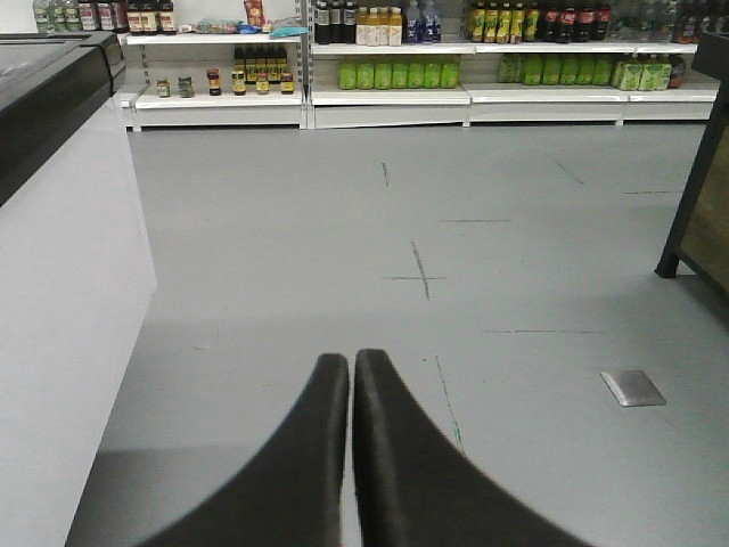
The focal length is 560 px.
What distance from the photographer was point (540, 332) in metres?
1.592

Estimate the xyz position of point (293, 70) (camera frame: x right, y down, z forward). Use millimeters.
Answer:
(-348, -1086, 3401)

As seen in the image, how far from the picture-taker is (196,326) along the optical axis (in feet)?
5.223

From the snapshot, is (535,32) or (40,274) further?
(535,32)

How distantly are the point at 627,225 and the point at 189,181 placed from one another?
180.7 cm

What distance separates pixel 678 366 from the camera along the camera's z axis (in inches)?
58.24

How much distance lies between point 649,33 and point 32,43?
3338 mm

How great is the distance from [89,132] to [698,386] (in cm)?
147.2

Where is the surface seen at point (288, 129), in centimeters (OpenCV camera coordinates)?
(-34.5, -67.0, 312.1)

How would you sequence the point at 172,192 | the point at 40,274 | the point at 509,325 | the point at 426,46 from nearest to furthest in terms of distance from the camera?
the point at 40,274 → the point at 509,325 → the point at 172,192 → the point at 426,46

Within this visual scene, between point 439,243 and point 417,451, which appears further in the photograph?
point 439,243

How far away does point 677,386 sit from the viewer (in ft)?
4.639

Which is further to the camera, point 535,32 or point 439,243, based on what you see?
point 535,32

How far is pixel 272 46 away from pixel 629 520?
290.1cm

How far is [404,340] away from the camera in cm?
155.1

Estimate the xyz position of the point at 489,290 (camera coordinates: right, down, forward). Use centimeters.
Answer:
(43.5, 12.6, 177.6)

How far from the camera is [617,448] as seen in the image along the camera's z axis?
1.247 m

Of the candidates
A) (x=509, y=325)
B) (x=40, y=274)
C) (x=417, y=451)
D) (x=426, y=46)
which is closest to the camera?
(x=417, y=451)

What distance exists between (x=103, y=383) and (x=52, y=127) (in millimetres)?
378

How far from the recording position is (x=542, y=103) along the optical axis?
3168 mm

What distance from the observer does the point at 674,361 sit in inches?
58.95

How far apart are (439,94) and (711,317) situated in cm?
197.5

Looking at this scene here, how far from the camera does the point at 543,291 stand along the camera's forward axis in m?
1.774
